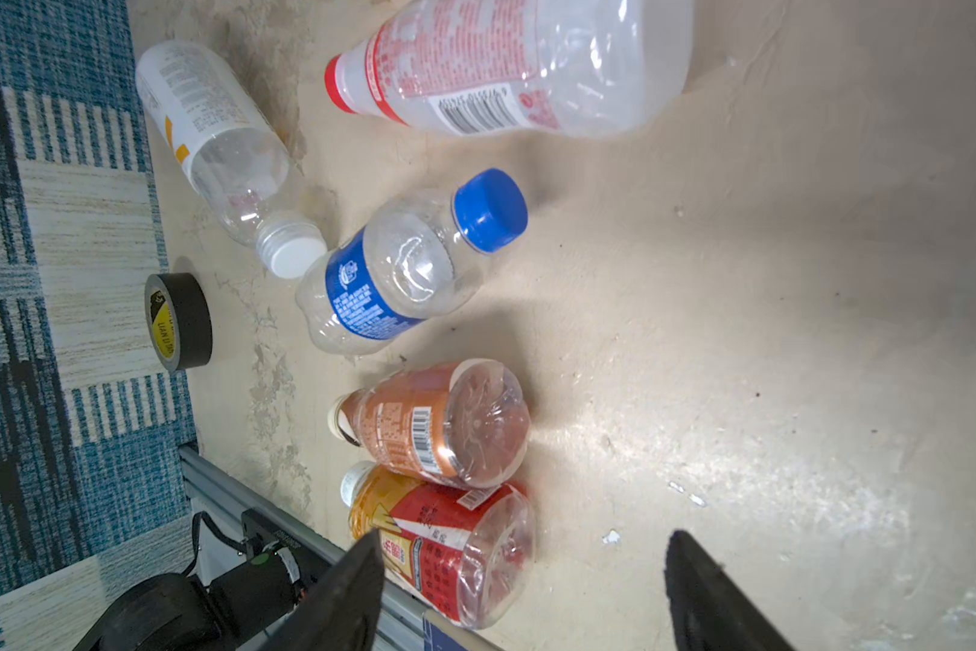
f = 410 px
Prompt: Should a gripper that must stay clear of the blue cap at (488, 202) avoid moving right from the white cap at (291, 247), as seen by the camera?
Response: yes

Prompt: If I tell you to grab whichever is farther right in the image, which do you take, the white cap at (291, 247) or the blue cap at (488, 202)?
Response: the blue cap

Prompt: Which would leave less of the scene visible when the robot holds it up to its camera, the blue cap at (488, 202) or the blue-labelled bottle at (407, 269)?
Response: the blue-labelled bottle

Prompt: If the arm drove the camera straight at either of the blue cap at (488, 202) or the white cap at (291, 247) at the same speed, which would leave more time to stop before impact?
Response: the white cap

